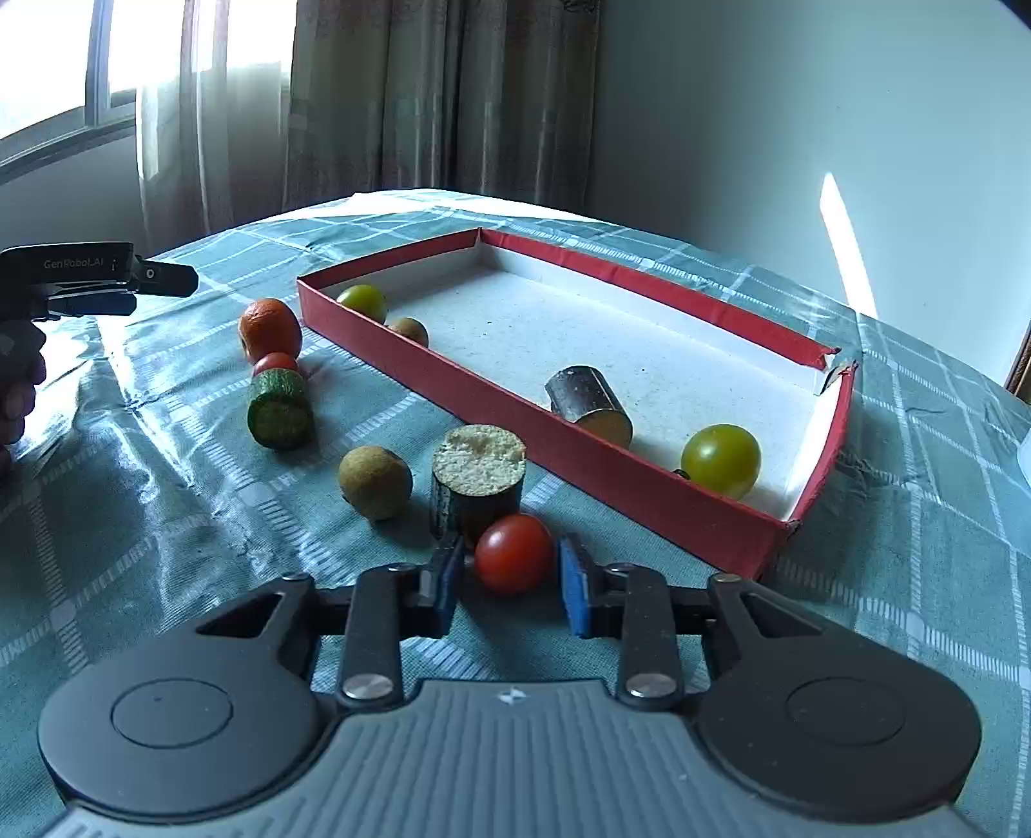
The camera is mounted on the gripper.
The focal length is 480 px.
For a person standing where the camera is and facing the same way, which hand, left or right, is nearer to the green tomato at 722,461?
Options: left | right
right
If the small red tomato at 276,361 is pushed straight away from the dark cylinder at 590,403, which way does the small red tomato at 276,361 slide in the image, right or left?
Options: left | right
left
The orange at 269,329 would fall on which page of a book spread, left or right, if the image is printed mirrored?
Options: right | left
right
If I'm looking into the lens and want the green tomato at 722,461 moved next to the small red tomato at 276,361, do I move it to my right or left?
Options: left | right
right
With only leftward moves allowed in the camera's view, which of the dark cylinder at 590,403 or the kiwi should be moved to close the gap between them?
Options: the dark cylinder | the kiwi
the dark cylinder
